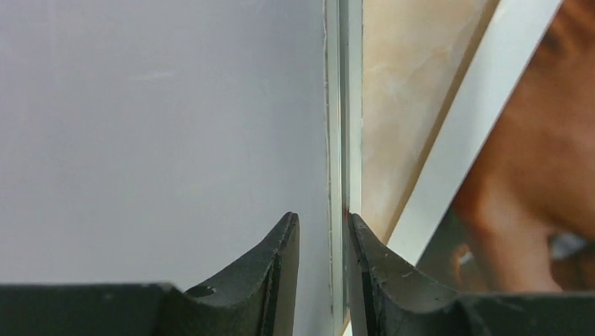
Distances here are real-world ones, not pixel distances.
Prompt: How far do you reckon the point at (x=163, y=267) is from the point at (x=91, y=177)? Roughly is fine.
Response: about 6 centimeters

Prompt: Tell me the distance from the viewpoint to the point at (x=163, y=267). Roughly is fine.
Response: about 18 centimeters

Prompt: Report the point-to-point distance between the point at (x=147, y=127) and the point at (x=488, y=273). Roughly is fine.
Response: about 16 centimeters

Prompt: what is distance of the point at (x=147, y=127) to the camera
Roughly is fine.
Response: about 16 centimeters

